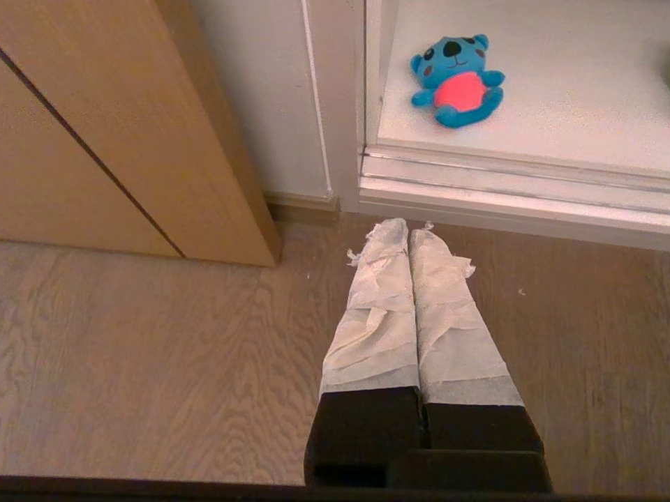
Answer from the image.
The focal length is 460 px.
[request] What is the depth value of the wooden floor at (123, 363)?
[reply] 72.8 centimeters
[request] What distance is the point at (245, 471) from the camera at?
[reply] 65.2 centimeters
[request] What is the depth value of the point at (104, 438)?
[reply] 68.4 centimeters
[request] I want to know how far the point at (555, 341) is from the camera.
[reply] 70.0 centimeters
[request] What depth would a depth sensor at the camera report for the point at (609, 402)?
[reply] 65.7 centimeters
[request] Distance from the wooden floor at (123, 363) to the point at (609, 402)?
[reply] 75.2 centimeters
